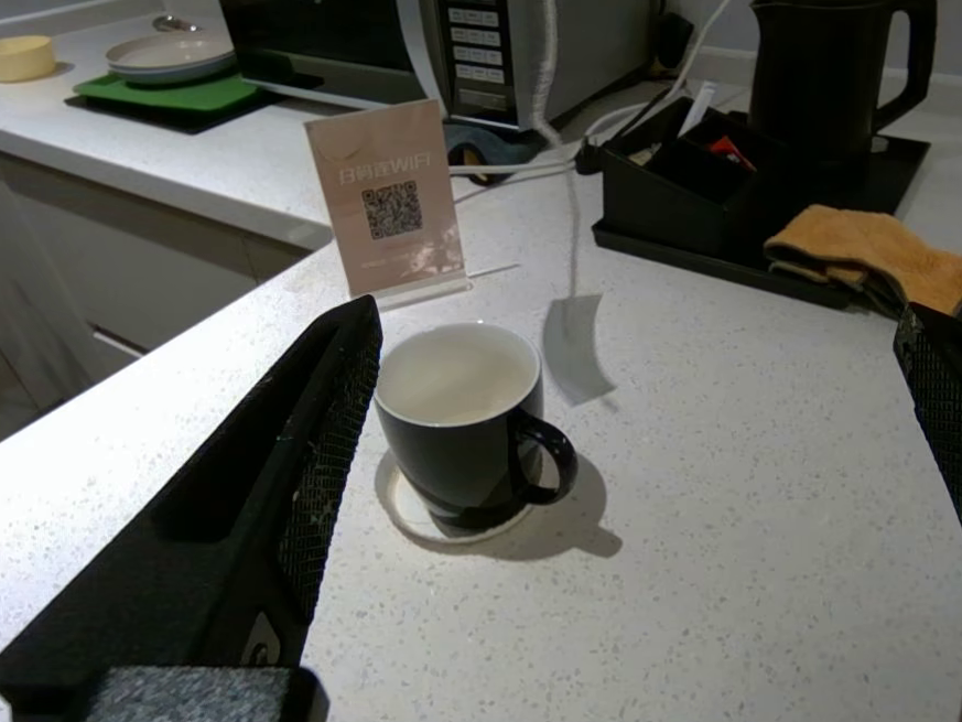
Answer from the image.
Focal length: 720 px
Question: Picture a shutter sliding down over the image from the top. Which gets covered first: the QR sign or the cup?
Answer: The QR sign.

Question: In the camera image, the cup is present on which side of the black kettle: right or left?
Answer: Left.

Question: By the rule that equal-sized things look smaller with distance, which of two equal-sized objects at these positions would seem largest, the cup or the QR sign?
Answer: The cup.

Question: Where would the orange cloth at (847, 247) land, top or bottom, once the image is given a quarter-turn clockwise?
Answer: Bottom.

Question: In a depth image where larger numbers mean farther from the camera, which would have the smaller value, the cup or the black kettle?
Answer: The cup.

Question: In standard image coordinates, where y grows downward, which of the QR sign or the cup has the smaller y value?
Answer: The QR sign.

